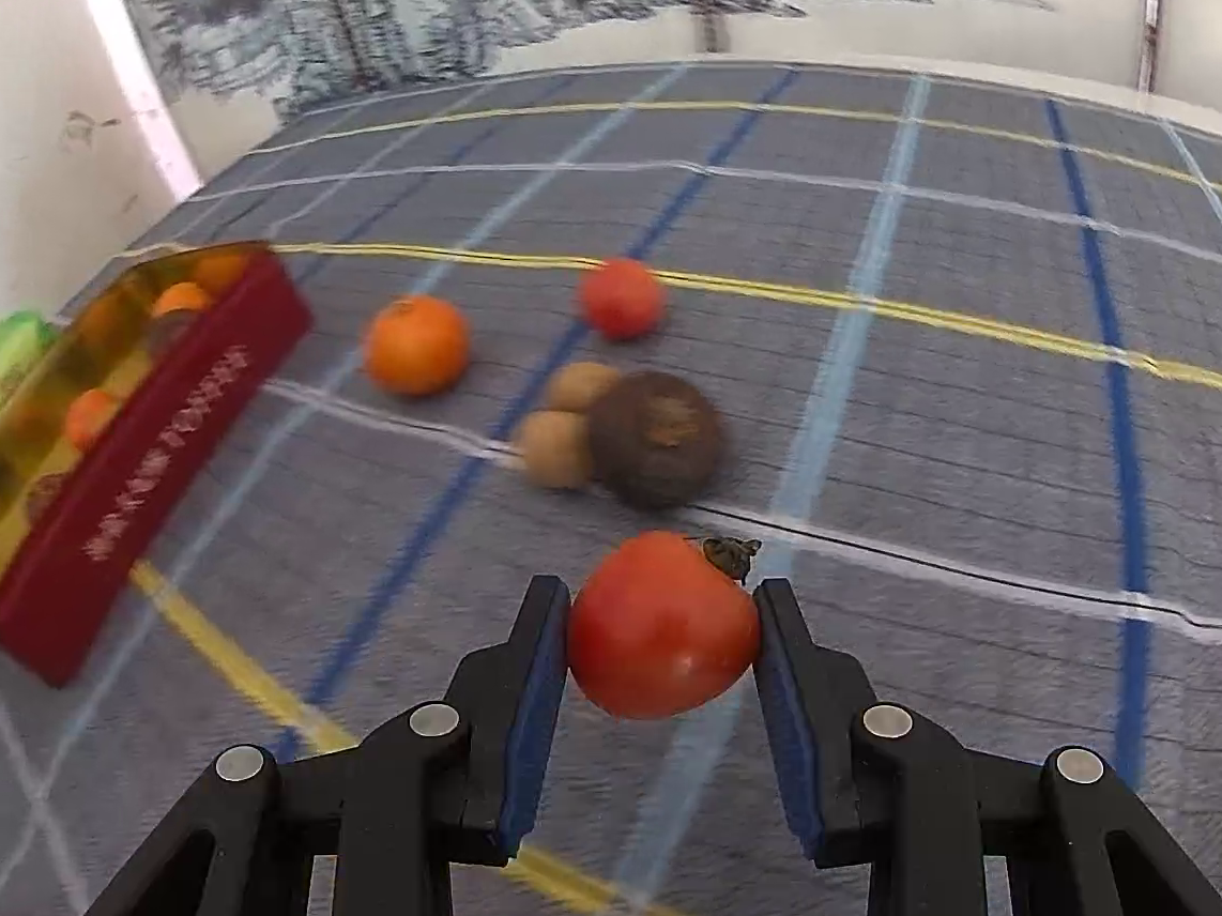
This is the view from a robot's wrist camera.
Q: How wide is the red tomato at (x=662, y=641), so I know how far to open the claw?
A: About 3.1 cm
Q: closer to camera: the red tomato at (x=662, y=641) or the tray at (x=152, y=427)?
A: The red tomato
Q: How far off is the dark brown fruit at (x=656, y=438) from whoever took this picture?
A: About 18.0 cm
